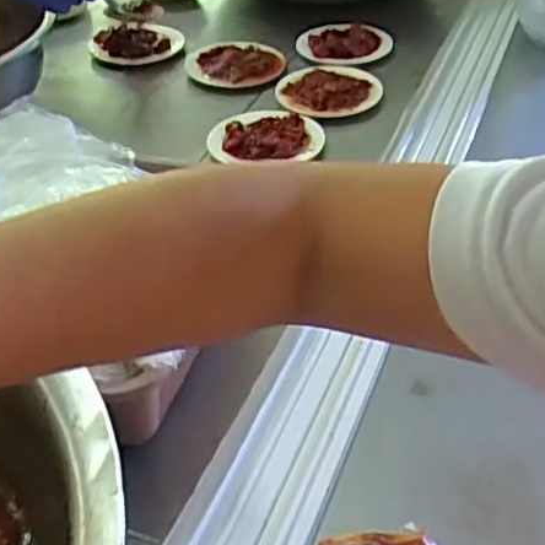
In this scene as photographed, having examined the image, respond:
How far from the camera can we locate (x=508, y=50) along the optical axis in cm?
119.0

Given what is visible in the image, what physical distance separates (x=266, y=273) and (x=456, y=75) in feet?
2.944

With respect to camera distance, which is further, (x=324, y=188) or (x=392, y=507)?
(x=392, y=507)

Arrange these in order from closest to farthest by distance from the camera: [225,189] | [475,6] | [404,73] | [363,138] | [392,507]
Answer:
[225,189], [392,507], [363,138], [404,73], [475,6]

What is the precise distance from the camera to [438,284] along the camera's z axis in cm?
26.6

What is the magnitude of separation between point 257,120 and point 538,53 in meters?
0.522

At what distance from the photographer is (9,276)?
241 mm

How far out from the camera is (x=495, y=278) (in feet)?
0.854

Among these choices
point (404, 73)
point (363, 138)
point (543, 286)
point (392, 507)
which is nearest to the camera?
point (543, 286)

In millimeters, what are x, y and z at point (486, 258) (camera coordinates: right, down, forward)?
(75, -5, 263)

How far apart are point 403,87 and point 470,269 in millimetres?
872

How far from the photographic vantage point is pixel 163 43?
1205 mm

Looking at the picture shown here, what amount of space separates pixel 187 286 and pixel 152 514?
0.343 meters

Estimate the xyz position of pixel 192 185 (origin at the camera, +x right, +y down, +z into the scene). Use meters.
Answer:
(-0.031, -0.033, 0.290)

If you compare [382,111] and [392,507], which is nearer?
[392,507]

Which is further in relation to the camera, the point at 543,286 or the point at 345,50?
the point at 345,50

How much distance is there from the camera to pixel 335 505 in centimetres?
55.8

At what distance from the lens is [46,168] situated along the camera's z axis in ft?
2.350

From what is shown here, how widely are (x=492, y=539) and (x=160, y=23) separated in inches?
38.00

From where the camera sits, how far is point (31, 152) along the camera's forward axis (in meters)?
0.727

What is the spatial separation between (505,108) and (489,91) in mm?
67

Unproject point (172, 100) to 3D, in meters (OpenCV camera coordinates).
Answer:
(-0.143, -0.247, 1.097)

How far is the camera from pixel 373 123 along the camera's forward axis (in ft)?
3.384
